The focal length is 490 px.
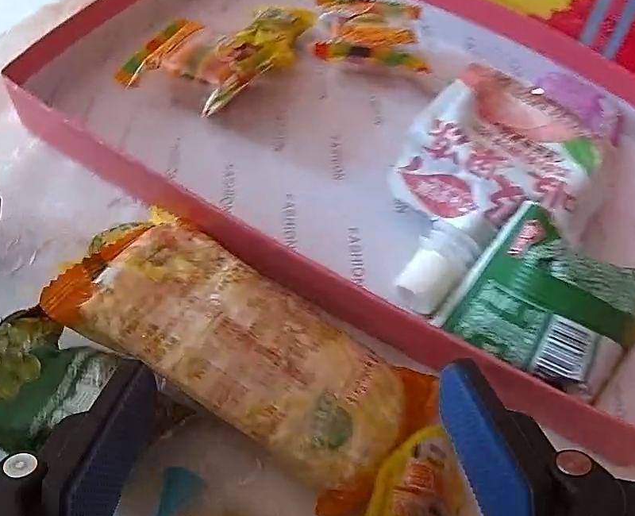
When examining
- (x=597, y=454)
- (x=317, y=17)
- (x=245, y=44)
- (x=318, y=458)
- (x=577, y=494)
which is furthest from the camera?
(x=317, y=17)

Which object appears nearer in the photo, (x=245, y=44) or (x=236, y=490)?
(x=236, y=490)

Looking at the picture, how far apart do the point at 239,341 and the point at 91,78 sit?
158 mm

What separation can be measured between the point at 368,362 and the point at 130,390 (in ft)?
0.197

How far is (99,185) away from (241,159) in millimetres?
56

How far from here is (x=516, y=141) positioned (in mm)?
156

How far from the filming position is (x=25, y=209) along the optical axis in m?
0.163

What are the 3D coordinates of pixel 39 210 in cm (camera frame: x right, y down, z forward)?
(-10.5, -1.7, 16.3)

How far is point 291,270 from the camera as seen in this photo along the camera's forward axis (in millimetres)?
133

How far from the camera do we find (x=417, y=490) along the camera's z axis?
110 mm

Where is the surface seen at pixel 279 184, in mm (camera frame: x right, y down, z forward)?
(-14, -27, 175)

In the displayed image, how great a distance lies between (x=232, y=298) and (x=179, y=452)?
0.158 feet

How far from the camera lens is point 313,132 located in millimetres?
189

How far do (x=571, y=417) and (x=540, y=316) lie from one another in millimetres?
32

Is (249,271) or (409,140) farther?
(409,140)

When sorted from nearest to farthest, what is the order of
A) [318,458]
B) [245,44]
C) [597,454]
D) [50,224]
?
[318,458] < [597,454] < [50,224] < [245,44]

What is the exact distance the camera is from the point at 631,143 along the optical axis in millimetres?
204

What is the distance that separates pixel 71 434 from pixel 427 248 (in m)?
0.113

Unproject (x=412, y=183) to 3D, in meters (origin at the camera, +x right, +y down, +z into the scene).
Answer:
(0.032, -0.025, 0.162)

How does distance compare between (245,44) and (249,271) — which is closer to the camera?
(249,271)

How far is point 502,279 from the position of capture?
131 mm

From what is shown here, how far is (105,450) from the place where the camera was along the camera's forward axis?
79mm

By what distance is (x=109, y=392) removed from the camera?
0.090 m
